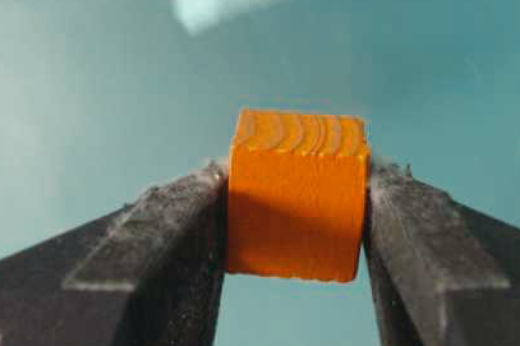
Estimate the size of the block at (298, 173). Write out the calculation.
True size ≈ 2.8 cm
Endpoints: (291, 277), (303, 113)
Size in the image = √((303 - 291)² + (277 - 113)²) = 164 px
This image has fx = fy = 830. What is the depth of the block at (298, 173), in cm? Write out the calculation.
Depth = focal length · true size / size in the image = 830 · 2.8 / 164 = 14.2 cm
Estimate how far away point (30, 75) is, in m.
0.30
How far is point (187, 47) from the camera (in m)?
0.29
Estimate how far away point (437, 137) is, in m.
0.27
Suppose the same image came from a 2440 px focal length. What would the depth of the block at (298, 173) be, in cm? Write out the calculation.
Depth = focal length · true size / size in the image = 2440 · 2.8 / 164 = 41.7 cm
